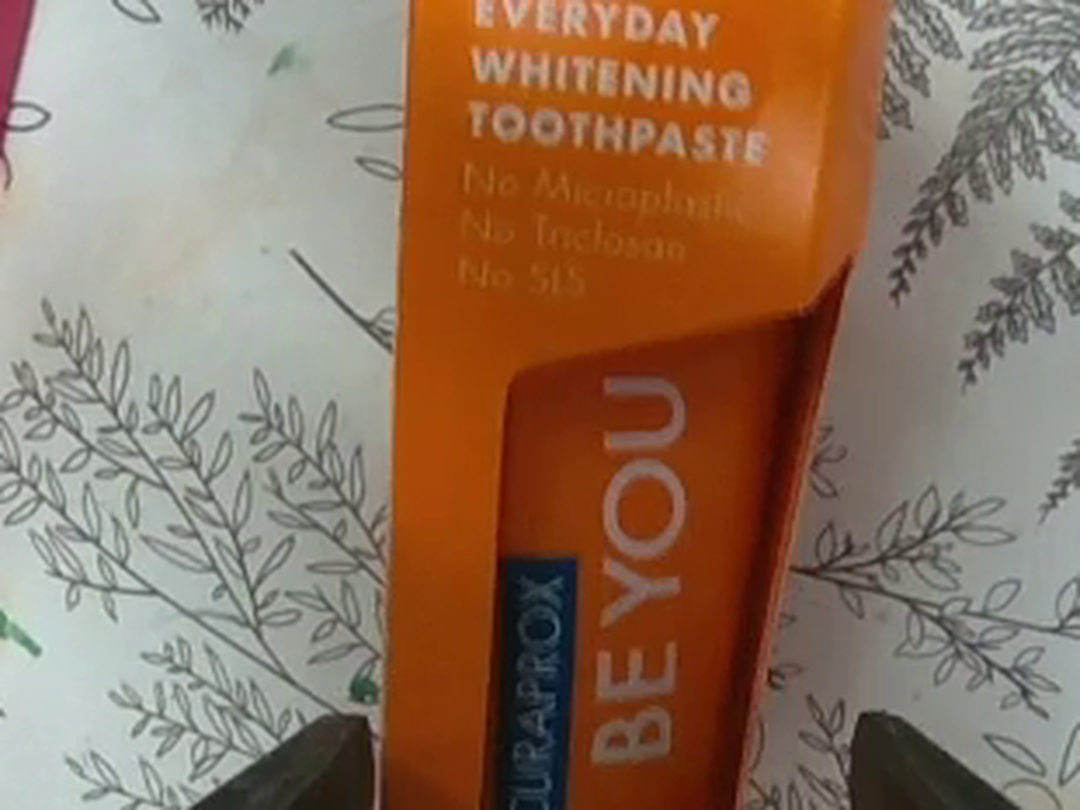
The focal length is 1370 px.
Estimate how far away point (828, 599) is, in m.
0.165
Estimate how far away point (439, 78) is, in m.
0.115
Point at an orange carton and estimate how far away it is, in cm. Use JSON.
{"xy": [644, 53], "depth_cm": 11.3}
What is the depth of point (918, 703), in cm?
16.7
